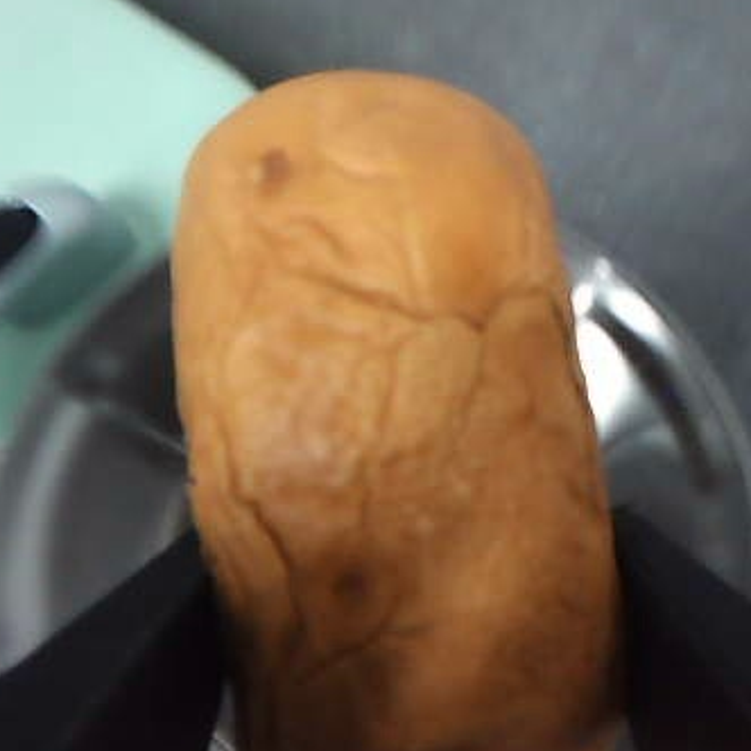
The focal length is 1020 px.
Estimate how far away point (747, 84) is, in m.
0.410
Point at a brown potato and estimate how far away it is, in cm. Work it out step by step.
Pixel: (401, 503)
Opposite edges: (193, 495), (594, 425)
Size in the image = √((594 - 193)² + (495 - 425)²) = 407 px
Physical size ≈ 4.0 cm
Distance = focal length · physical size / size in the image = 1020 · 4.0 / 407 = 10.0 cm
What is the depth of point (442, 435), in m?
0.093
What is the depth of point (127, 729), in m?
0.087
